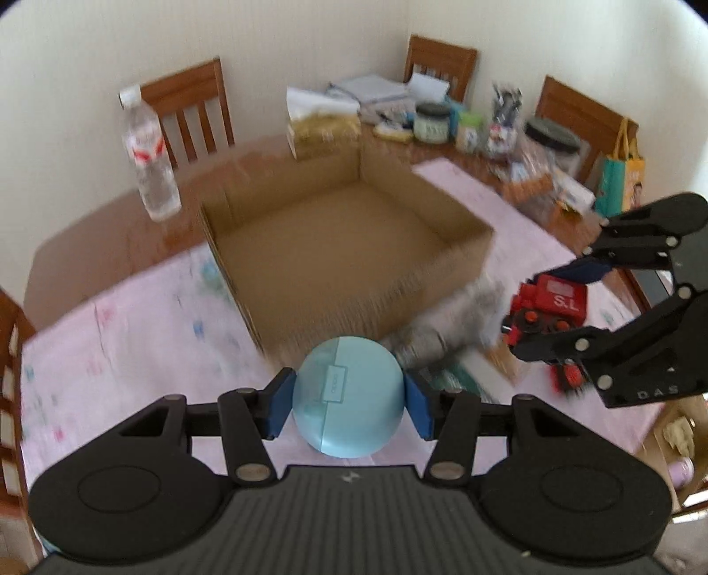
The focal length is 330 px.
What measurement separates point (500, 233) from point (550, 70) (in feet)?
3.086

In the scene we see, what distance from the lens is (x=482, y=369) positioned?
249 millimetres

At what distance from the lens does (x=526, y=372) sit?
0.945ft

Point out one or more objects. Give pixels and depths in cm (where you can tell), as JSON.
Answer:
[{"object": "water bottle", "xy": [151, 164]}, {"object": "open cardboard box", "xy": [345, 238], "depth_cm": 39.4}, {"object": "toy train", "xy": [548, 309], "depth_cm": 16.6}, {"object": "pale blue oval case", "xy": [349, 396], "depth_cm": 13.1}, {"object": "pink flowered cloth", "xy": [132, 328], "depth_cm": 32.3}]

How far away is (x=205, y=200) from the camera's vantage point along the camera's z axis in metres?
0.363

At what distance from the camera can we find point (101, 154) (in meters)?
0.875

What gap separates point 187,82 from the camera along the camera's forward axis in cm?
87.3

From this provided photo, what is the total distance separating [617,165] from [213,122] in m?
1.357

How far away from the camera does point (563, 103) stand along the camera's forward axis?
2.631 ft

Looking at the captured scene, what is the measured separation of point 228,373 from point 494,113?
0.600 m

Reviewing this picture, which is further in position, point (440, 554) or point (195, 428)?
point (195, 428)

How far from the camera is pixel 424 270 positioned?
0.267 meters

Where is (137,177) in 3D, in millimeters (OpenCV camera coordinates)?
(-323, -182, 401)

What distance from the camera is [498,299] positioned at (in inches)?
13.58

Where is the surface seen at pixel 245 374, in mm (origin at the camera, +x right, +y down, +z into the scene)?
(-99, 73, 295)

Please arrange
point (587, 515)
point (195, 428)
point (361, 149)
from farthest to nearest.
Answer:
point (361, 149) > point (195, 428) > point (587, 515)

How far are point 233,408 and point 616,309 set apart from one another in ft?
1.497

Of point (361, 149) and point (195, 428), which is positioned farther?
point (361, 149)
